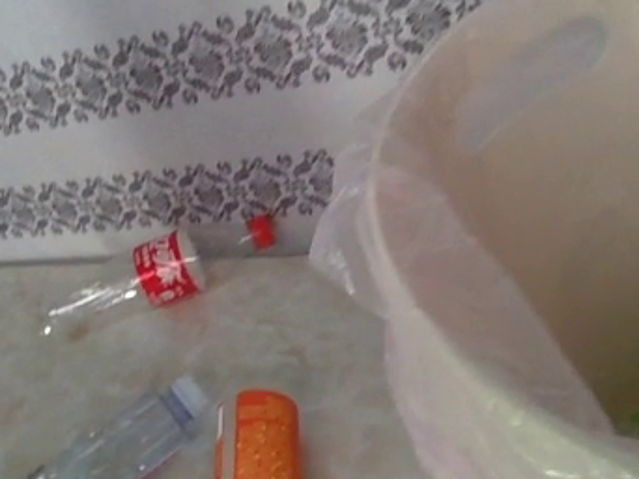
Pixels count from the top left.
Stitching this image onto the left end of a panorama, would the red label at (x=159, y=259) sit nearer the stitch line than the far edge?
No

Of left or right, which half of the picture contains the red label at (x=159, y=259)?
Left

